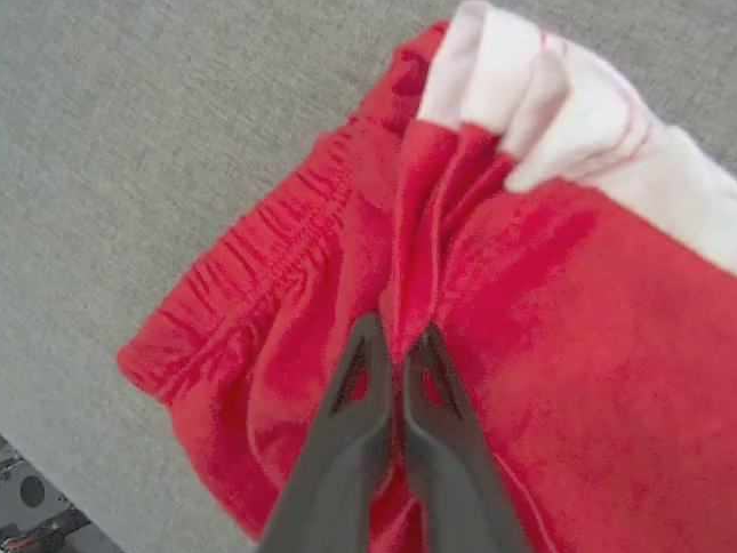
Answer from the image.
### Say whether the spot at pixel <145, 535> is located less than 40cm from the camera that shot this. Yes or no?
Yes.

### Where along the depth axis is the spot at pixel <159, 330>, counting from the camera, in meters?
0.14m.

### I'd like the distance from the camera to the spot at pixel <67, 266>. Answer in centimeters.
18cm.

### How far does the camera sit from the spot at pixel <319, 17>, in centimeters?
15cm.

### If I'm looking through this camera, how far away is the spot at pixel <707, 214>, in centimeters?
12cm.

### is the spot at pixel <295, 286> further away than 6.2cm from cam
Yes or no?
Yes.

